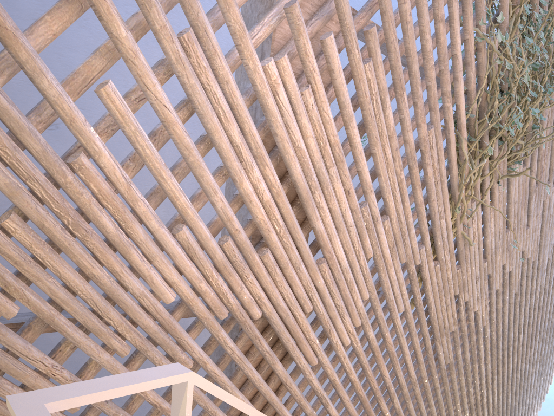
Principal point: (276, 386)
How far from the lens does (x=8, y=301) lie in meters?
0.78

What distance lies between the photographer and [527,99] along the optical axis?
1.80 meters

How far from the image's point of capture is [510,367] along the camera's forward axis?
3448mm

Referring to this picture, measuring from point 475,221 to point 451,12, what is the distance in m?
0.84

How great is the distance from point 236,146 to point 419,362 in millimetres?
1479

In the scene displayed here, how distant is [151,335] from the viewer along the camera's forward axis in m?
1.02

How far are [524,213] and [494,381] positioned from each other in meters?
1.27

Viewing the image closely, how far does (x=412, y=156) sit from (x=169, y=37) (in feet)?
3.08

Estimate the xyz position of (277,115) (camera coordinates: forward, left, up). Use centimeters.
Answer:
(102, 0, 62)

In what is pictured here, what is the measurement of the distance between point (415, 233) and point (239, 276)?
38.3 inches

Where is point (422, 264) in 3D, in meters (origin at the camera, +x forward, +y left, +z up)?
(1.81, -0.59, 0.50)

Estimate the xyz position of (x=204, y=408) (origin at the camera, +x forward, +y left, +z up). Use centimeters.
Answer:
(123, 20, -6)

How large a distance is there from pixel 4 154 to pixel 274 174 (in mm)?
593

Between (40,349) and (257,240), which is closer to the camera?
(257,240)

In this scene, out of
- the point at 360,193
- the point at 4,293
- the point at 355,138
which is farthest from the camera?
the point at 360,193

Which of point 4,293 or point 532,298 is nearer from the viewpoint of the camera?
point 4,293

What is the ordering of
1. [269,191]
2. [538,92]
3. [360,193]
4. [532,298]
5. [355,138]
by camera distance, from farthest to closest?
[532,298], [538,92], [360,193], [355,138], [269,191]

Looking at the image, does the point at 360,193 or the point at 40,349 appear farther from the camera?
the point at 40,349

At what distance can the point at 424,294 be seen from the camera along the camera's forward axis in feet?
14.9

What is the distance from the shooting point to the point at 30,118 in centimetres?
75

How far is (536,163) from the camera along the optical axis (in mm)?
2242

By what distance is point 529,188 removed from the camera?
236 centimetres

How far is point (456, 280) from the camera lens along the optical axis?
2.09m
